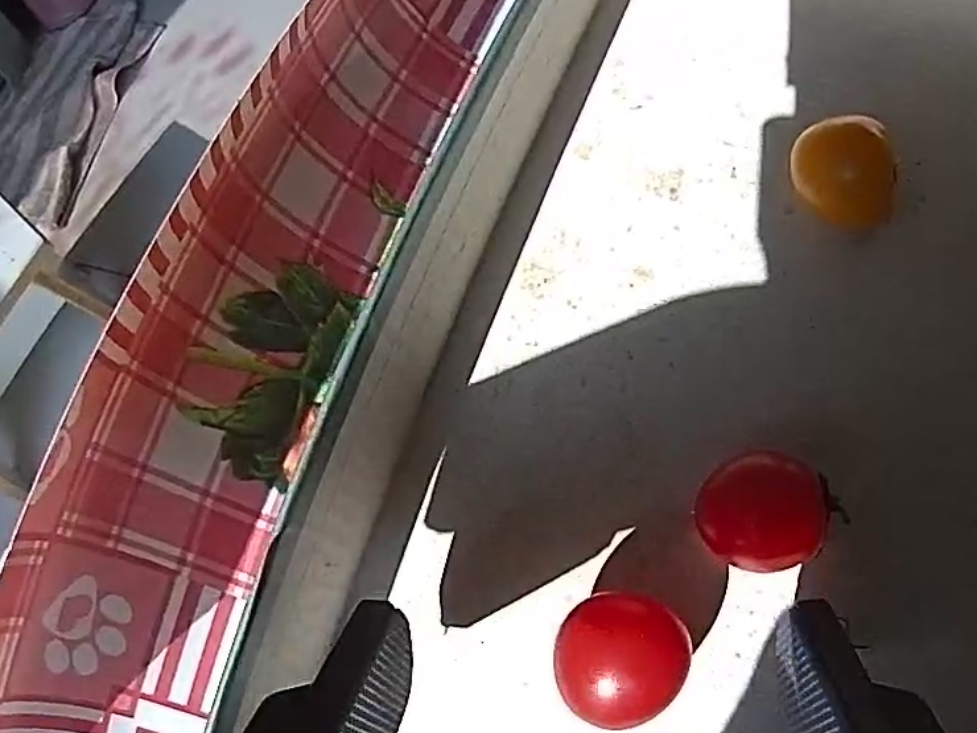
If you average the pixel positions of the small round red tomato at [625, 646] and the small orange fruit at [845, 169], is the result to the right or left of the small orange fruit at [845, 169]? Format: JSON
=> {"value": "left"}
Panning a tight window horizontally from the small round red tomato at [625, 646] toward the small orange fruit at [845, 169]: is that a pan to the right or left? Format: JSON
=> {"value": "right"}
